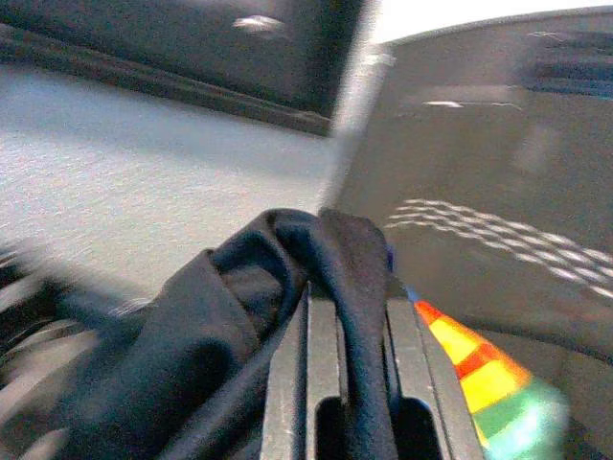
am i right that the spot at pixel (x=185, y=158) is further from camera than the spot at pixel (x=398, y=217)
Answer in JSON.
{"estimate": true}

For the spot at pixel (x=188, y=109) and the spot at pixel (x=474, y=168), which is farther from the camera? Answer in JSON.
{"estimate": "spot at pixel (x=188, y=109)"}

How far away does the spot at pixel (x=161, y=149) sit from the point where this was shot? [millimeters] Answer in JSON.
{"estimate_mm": 456}

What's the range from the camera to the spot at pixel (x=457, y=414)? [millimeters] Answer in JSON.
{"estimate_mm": 64}

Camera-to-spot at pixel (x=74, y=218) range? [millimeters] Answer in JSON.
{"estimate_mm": 430}

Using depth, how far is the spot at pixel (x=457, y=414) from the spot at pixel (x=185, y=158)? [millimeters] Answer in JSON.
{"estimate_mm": 461}

